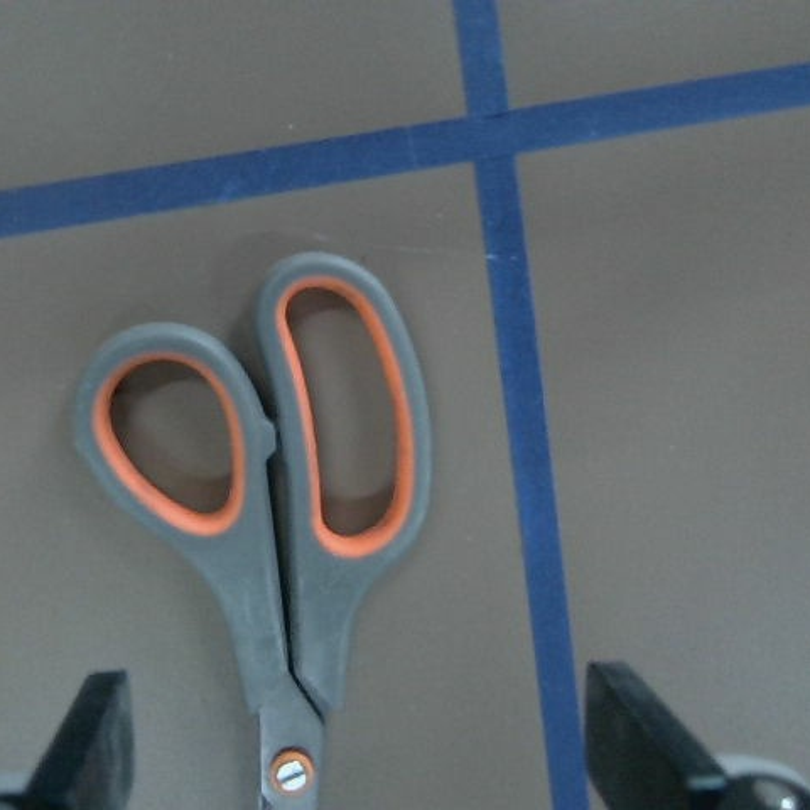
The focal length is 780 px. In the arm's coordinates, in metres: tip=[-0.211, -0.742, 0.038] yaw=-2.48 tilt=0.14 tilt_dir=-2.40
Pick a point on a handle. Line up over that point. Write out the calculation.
Handle: at (334, 566)
Going straight down, the gripper lands at: (333, 643)
Gap right in the picture ≈ 0.001 m
Gap up in the picture ≈ 0.019 m
Picture right, in the arm's axes = (cos(yaw), sin(yaw)) = (cos(-2.48), sin(-2.48)) = (-0.789, -0.614)
Picture up, in the arm's axes = (-sin(yaw), cos(yaw)) = (0.614, -0.789)
Move = gap right × picture right + gap up × picture up = 0.001 × (-0.789, -0.614) + 0.019 × (0.614, -0.789) = (0.011, -0.016) m
Target = tip + move = (-0.211, -0.742) + (0.011, -0.016) = (-0.200, -0.758) m
Distance to move = √(0.011² + (-0.016)²) = 0.019 m
Lined up already (within 0.02 m)? 0.019 < 0.02, so yes
